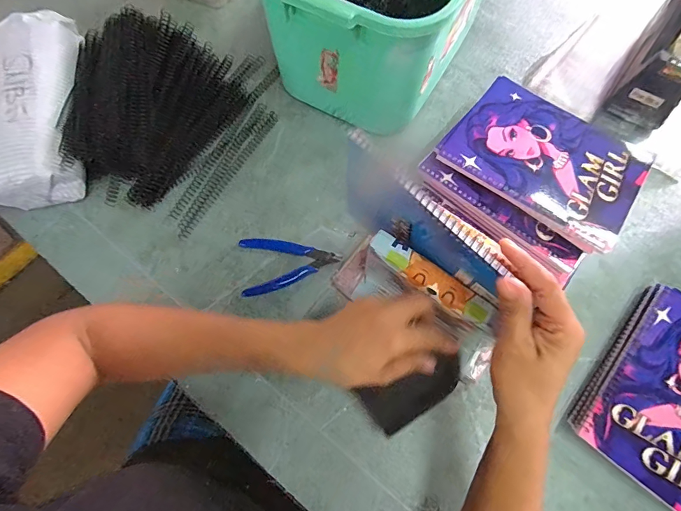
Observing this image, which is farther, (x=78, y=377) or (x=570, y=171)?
(x=570, y=171)

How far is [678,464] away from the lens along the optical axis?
378mm

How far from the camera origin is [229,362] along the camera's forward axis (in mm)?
342

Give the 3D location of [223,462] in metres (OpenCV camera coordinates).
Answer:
(-0.114, 0.202, 0.385)

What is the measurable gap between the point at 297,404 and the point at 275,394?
2.6 centimetres

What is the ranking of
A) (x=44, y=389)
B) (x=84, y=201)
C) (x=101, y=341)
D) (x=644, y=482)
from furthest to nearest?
(x=84, y=201) > (x=644, y=482) > (x=101, y=341) > (x=44, y=389)

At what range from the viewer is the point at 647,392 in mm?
400

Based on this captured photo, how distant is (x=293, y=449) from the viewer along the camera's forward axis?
41.2cm

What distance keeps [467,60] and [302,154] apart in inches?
11.54

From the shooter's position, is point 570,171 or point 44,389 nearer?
point 44,389

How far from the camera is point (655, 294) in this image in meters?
0.442

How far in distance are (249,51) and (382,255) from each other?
0.443 metres

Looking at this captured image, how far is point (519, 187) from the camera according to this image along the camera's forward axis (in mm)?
427

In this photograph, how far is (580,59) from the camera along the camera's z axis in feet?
1.991

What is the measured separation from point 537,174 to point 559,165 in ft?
0.091

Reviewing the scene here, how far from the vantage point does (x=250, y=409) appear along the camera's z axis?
418 millimetres

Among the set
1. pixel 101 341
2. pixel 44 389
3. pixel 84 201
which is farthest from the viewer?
pixel 84 201

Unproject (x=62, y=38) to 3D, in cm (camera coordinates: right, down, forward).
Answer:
(-37.2, -29.0, 52.7)

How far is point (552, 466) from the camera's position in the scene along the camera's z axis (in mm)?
405

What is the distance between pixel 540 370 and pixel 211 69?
55.6 cm

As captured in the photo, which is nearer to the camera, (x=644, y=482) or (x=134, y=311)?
(x=134, y=311)

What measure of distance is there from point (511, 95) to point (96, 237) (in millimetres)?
554

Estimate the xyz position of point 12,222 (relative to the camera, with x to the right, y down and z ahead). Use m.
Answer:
(-0.428, -0.044, 0.512)
